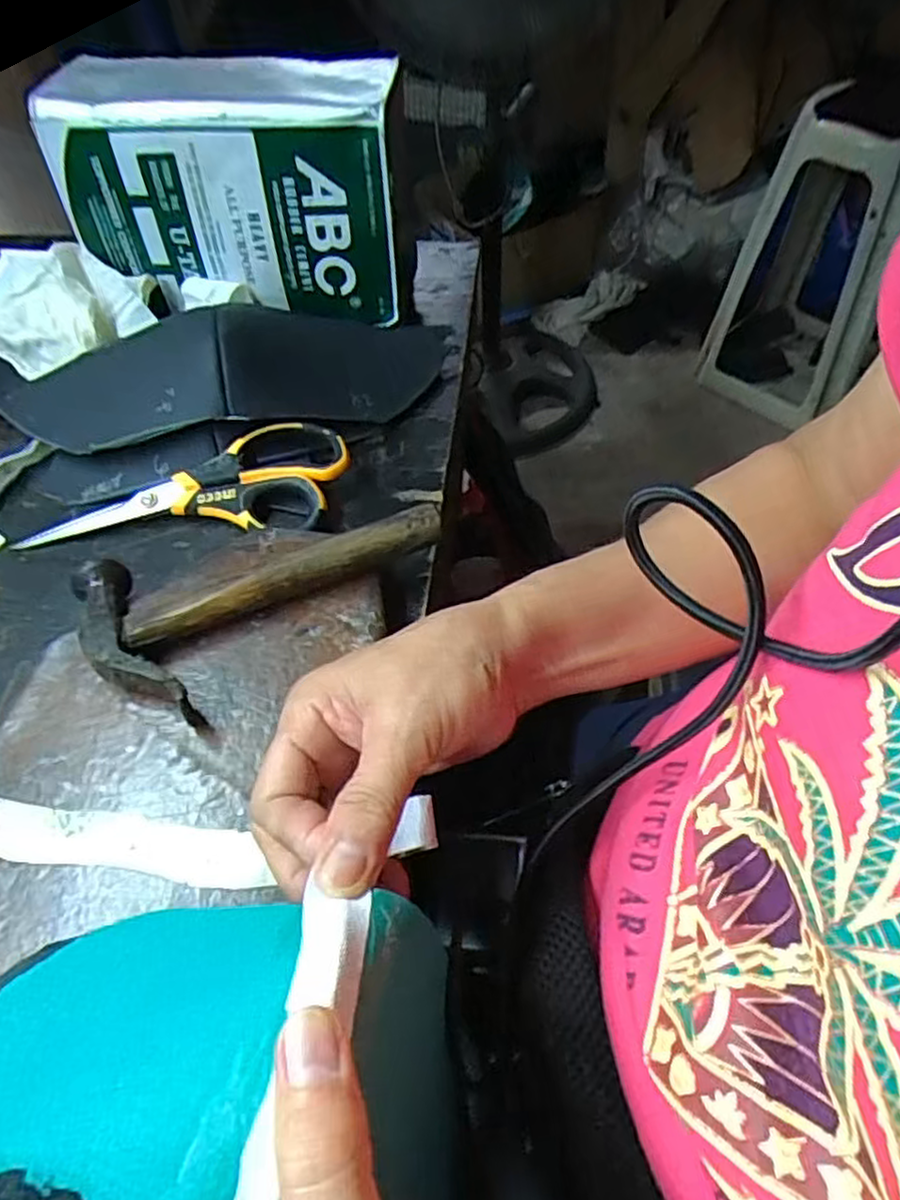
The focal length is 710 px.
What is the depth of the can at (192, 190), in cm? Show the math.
Endpoints: (53, 185), (392, 185)
Actual size ≈ 24.5 cm
Size in pixels = 392 - 53 = 339 px
Distance from the camera = focal length * actual size / size in pixels = 710 * 24.5 / 339 = 51.3 cm
